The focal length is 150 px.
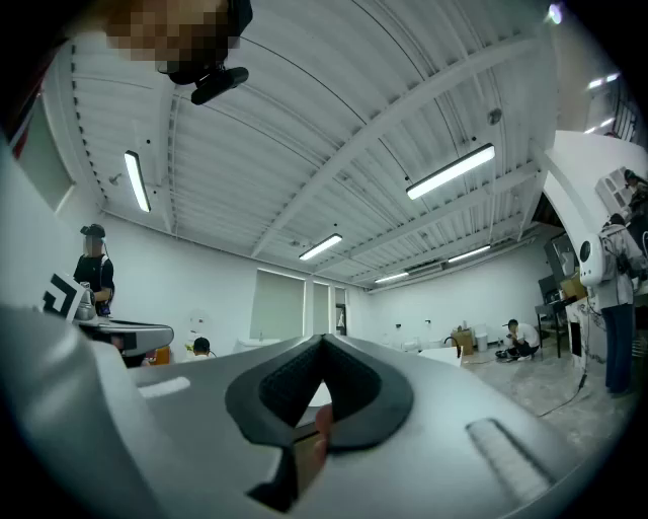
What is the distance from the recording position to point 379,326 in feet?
17.30

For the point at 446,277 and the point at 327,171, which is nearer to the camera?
the point at 327,171

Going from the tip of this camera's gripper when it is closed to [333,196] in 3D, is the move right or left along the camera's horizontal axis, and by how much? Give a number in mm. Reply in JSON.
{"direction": "right", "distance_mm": 119}

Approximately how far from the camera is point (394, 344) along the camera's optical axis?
473.2cm

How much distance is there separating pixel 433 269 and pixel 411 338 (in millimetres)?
2390

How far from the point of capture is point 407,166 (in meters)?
1.54

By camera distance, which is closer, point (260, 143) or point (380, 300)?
point (260, 143)

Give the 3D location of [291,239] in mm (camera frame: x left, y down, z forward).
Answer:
(691, -390, 2996)

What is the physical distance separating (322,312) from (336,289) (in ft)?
3.49

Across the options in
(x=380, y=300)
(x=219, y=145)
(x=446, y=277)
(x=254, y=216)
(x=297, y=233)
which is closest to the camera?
(x=219, y=145)

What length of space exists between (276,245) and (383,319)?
454.6 cm

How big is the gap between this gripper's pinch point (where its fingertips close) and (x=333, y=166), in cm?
167.4

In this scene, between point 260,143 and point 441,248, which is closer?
point 260,143

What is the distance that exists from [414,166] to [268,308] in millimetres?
3860

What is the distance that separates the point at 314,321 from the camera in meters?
4.18

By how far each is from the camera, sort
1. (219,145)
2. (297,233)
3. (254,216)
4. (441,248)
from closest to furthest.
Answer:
(219,145)
(254,216)
(297,233)
(441,248)

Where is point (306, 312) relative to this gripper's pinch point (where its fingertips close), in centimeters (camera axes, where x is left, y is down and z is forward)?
(52.8, 143.0, 396.7)

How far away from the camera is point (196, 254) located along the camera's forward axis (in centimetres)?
262.2

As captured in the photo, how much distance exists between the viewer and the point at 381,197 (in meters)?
2.03

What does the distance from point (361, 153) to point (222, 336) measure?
147.85 inches

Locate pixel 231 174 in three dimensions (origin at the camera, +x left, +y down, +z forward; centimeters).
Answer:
(118.4, -106.0, 159.6)

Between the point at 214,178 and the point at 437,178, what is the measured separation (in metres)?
2.69

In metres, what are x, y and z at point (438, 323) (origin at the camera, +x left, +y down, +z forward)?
(-3.484, 1.990, 3.856)

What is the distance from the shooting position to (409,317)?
459.6 cm

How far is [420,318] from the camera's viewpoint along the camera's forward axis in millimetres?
4315

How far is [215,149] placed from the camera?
125.0 cm

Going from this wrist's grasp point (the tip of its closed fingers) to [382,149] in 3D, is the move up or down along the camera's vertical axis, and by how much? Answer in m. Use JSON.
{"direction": "up", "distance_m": 1.235}
